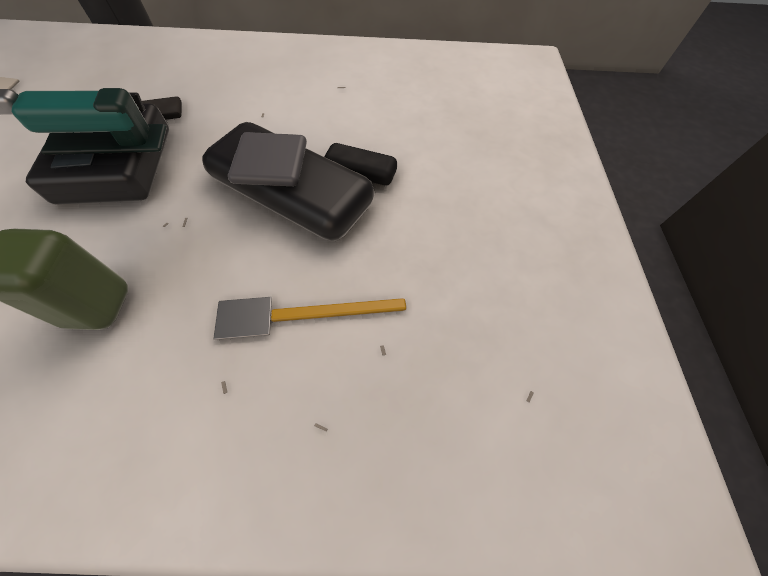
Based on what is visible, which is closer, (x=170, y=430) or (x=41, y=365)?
(x=170, y=430)

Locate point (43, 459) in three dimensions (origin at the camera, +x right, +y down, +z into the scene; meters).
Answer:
(-0.367, 0.185, 0.365)

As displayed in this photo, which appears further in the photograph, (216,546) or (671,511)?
(671,511)

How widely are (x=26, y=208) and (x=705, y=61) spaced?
3346 mm

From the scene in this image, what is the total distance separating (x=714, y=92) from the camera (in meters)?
2.000

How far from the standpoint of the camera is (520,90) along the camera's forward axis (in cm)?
70.7

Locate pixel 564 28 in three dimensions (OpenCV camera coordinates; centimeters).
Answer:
(100.6, -144.6, 188.6)

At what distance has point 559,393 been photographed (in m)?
0.413

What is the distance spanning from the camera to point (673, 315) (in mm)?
1295

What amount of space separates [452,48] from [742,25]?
3.164 meters

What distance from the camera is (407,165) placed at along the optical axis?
592 millimetres

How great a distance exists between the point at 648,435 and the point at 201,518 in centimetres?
49.9

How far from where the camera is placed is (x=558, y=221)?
542mm

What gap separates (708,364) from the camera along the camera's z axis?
1206 millimetres

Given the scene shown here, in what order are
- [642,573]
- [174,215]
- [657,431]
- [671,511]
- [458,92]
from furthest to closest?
[458,92] > [174,215] > [657,431] > [671,511] > [642,573]

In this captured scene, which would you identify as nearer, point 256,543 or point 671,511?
point 256,543

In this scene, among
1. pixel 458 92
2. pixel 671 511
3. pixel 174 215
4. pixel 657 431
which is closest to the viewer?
pixel 671 511

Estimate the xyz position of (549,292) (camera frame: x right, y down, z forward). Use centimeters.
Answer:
(23.5, 0.6, 48.0)

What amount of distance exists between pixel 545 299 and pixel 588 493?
23.3 cm

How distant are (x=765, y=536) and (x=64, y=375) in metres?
1.690

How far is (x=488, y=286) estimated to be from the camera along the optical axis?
1.580 ft

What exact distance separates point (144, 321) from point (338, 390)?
0.272 metres

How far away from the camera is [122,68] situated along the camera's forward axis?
705 millimetres
